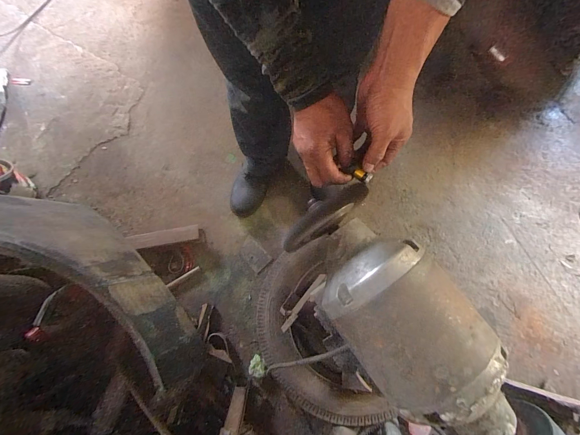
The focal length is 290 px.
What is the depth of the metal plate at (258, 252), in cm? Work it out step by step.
Endpoints: (243, 242), (265, 267)
Actual span: about 11.2 cm
Span in pixels = sqrt((265 - 243)^2 + (267 - 242)^2) = 33 px
Distance = focal length * actual span / span in pixels = 290 * 11.2 / 33 = 98.4 cm
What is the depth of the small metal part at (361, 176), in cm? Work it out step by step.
Endpoints: (353, 171), (371, 179)
Actual span: about 2.8 cm
Span in pixels = sqrt((371 - 353)^2 + (179 - 171)^2) = 20 px
Distance = focal length * actual span / span in pixels = 290 * 2.8 / 20 = 40.6 cm
